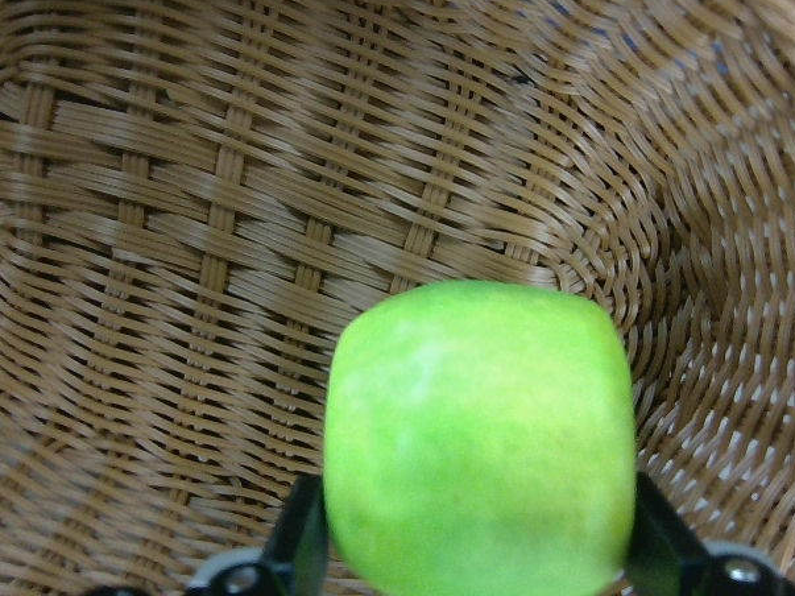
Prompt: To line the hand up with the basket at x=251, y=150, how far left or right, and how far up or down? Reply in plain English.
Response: Go 2.7 inches left and 3.8 inches up.

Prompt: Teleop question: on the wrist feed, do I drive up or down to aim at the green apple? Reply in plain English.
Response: Nudge it up.

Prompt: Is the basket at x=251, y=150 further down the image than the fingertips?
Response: No.

